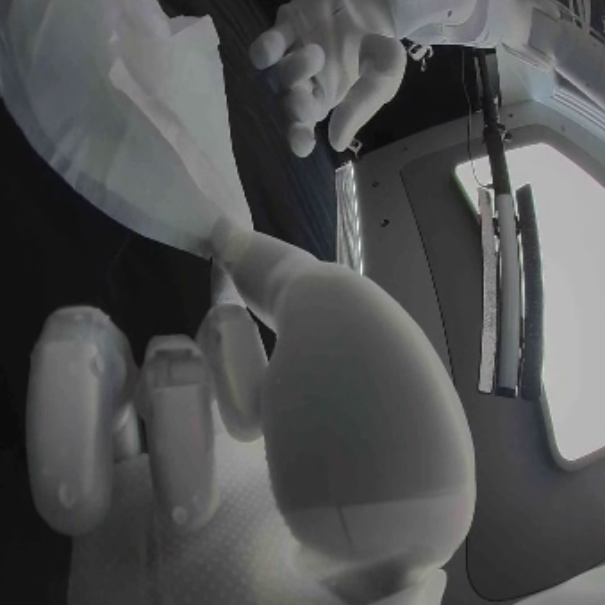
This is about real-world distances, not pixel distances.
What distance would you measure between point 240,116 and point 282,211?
442 mm

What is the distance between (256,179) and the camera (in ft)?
3.419

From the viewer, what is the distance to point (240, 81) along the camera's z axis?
3.429 ft

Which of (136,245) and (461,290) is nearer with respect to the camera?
(136,245)

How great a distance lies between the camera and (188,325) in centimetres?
58.7

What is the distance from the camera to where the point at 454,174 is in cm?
177.9

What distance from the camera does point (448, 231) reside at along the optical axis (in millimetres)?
1565

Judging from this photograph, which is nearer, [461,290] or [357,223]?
[461,290]

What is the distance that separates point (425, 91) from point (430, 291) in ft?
5.986

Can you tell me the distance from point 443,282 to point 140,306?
1.598 meters

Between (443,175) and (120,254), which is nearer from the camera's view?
(120,254)

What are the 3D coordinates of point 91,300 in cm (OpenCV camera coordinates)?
(-41.7, -0.7, 36.1)

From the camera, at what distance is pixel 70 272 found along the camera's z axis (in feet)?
1.061

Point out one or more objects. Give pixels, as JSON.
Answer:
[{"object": "mask", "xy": [124, 84]}]

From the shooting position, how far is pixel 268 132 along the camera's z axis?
3.998 feet

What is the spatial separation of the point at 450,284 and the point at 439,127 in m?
1.716

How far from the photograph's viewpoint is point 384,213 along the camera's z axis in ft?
6.301

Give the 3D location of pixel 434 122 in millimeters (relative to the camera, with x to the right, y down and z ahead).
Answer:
(1477, -1570, 2169)
